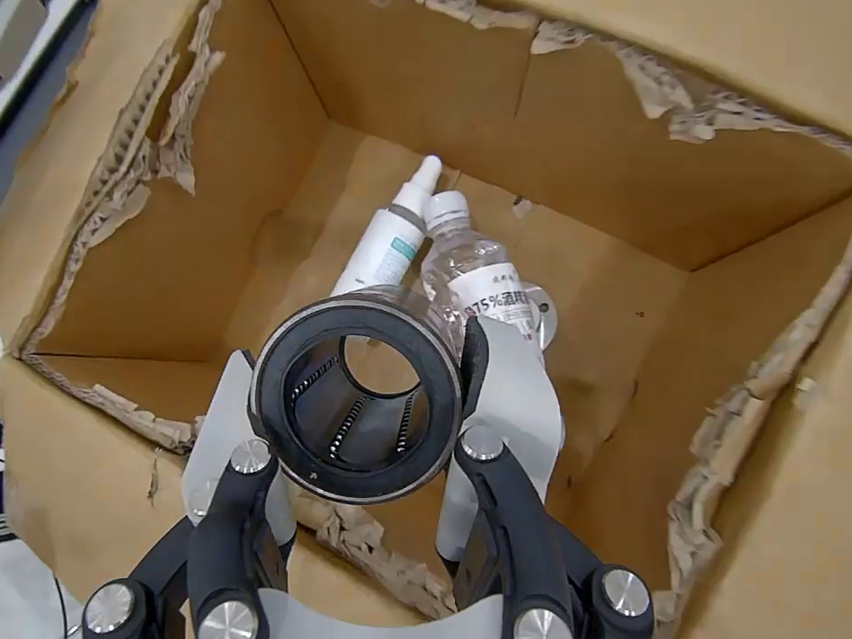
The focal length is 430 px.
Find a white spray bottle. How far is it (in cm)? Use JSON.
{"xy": [391, 241], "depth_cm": 28.6}
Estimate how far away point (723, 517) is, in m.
0.151
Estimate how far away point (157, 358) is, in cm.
27.7
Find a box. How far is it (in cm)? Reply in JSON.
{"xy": [428, 60], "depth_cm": 21.4}
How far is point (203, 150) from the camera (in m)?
0.229
